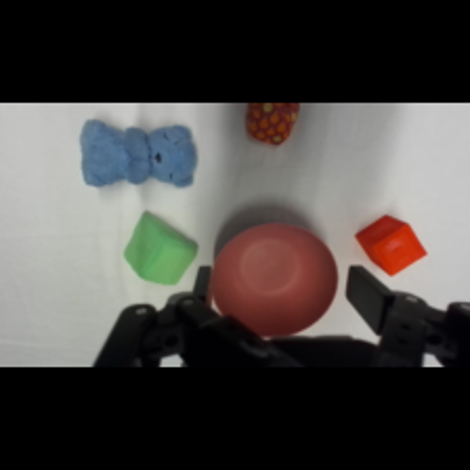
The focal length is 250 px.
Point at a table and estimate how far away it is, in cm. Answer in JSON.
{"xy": [43, 231], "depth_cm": 39.8}
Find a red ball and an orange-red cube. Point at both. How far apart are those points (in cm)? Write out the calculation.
Red ball: pixel (273, 120), depth ≈ 30.2 cm
Orange-red cube: pixel (391, 244), depth ≈ 34.6 cm
Gap in the image plane ≈ 22.4 cm
Depth gap = 34.6 − 30.2 = 4.4 cm
Straight-line distance = √(gap in the image plane² + depth gap²) = √(22.4² + 4.4²) = 22.8 cm
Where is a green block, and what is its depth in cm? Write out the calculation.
Pixel: (158, 248)
Edge pixels: (133, 236), (185, 271)
Apparent size = √((185 − 133)² + (271 − 236)²) = 63 px
Actual size ≈ 9.4 cm
Distance = focal length × actual size / apparent size = 250 × 9.4 / 63 = 37.3 cm
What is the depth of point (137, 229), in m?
0.383
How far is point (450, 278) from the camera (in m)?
0.415
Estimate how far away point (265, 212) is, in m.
0.386
